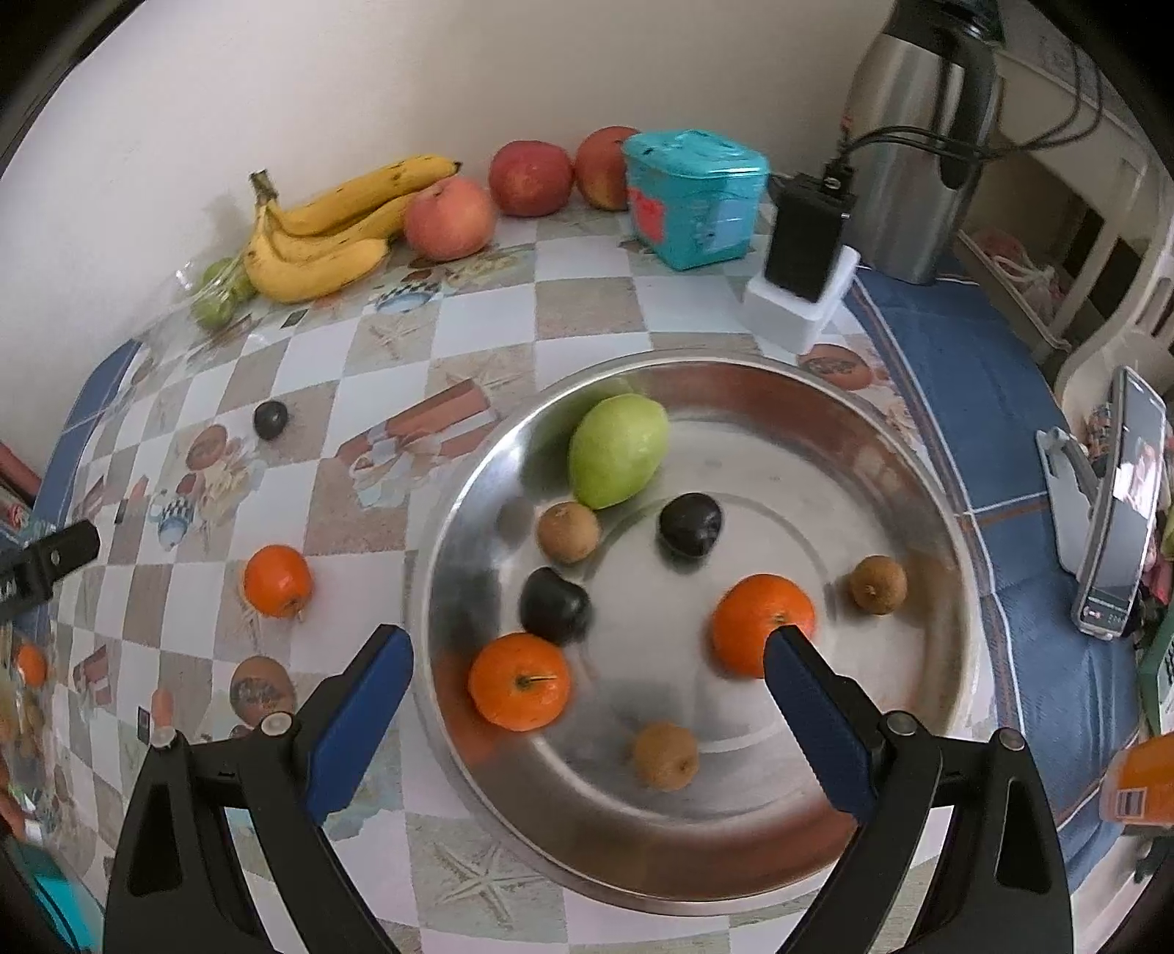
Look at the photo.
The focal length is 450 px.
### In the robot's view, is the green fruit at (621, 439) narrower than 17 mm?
No

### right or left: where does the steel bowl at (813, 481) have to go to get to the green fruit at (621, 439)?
Left

